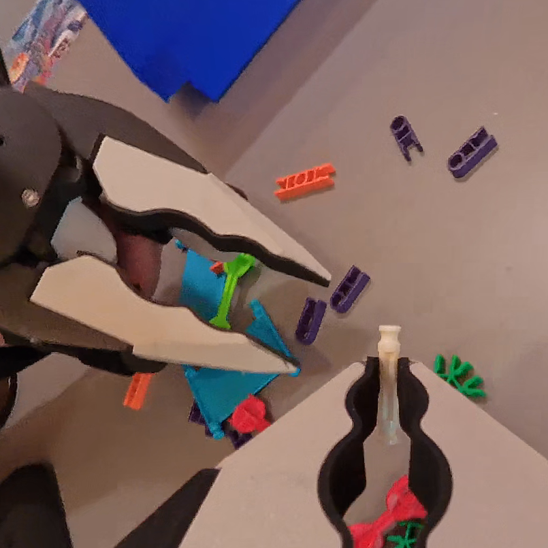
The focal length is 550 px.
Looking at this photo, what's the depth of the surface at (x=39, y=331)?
9.1 in
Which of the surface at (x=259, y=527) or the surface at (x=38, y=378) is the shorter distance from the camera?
the surface at (x=259, y=527)
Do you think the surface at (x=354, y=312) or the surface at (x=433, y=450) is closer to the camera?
the surface at (x=433, y=450)
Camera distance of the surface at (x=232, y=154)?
15.4 in
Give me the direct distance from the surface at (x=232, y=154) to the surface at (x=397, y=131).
5.0 in
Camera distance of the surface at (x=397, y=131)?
11.6 in
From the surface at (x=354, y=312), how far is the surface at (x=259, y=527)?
8.0 in
